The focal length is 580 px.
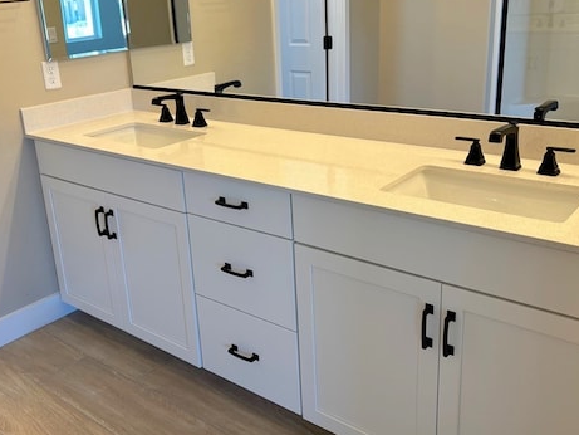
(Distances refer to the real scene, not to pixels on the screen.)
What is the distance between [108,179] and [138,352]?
763mm

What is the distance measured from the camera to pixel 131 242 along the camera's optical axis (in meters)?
2.18

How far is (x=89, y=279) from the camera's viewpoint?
8.05 feet

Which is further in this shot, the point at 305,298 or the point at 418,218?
the point at 305,298

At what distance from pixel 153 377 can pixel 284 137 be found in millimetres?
1057

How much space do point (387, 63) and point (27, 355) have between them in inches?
73.7

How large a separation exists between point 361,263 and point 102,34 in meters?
1.72

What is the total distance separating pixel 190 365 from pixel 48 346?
26.1 inches

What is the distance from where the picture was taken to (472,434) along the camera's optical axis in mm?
1513

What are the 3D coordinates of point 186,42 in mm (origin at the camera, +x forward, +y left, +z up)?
(2591, 467, 794)

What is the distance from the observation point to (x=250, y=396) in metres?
2.17

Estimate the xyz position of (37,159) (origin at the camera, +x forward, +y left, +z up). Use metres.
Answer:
(2.45, 1.08, 0.25)

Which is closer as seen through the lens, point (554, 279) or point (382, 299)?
point (554, 279)

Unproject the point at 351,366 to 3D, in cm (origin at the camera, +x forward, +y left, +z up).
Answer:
(170, -17, -42)

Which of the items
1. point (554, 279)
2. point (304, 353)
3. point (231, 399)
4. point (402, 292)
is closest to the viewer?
point (554, 279)

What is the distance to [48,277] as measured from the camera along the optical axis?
103 inches

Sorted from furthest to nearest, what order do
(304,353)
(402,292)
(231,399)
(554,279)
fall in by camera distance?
(231,399) > (304,353) > (402,292) > (554,279)

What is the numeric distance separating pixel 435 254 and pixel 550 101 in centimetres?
65

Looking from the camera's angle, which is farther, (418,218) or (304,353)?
(304,353)

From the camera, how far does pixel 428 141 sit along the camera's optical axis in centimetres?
192

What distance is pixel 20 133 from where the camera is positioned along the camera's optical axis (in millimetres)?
2378

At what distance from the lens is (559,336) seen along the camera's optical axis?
1289mm

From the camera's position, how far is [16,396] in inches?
87.0
